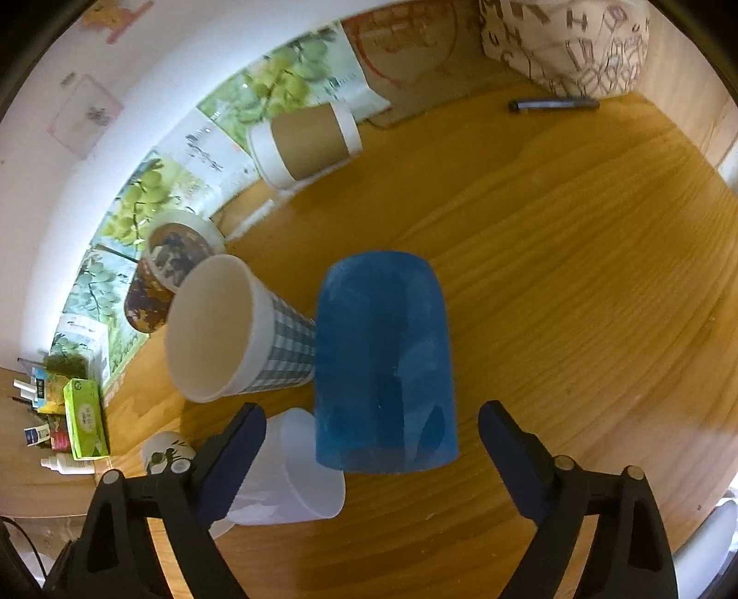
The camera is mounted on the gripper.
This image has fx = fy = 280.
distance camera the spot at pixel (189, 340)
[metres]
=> About 0.120 metres.
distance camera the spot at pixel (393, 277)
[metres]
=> About 0.127 metres.
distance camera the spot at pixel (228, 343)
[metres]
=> About 0.109 metres.
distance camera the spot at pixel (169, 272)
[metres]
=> About 0.170 metres.
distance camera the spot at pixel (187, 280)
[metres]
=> About 0.126 metres.
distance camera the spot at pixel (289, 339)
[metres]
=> About 0.137 metres.
